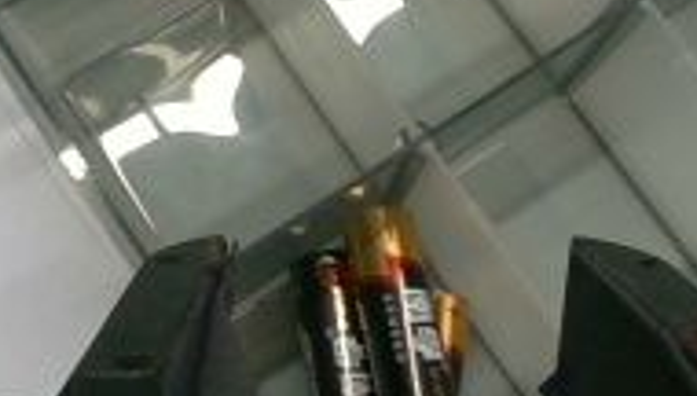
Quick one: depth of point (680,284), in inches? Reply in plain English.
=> The photo places point (680,284) at a depth of 3.5 inches.
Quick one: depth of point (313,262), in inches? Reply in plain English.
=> The photo places point (313,262) at a depth of 6.0 inches.
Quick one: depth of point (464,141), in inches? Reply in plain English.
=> The photo places point (464,141) at a depth of 6.3 inches.
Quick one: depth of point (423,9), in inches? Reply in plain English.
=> The photo places point (423,9) at a depth of 7.3 inches.
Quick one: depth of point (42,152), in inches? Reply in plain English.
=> The photo places point (42,152) at a depth of 6.7 inches.
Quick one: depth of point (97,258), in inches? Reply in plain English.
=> The photo places point (97,258) at a depth of 6.5 inches.
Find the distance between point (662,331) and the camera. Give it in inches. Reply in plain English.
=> The estimated depth of point (662,331) from the camera is 3.1 inches.
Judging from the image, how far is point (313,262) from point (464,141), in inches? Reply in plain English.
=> Point (313,262) and point (464,141) sit about 1.5 inches from each other.
